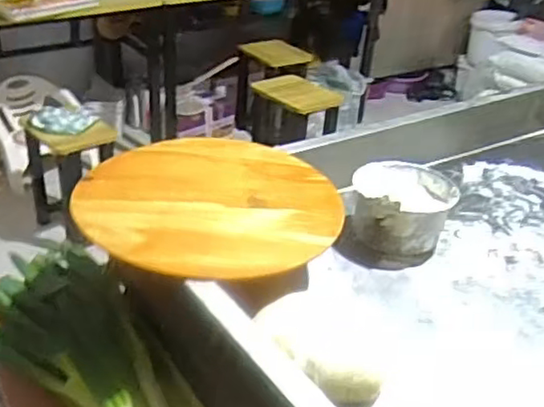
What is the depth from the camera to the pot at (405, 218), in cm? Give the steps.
Opposite edges: (353, 201), (459, 201)
Physical size parallel to the image plane ~ 16.1 cm
Size in the image = 459 - 353 = 106 px
Focal length ~ 630 px
Distance = focal length * physical size / size in the image = 630 * 16.1 / 106 = 95.7 cm
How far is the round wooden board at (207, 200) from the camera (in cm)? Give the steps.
Opposite edges: (69, 207), (345, 207)
Physical size parallel to the image plane ~ 38.1 cm
Size in the image = 345 - 69 = 276 px
Distance = focal length * physical size / size in the image = 630 * 38.1 / 276 = 87.0 cm
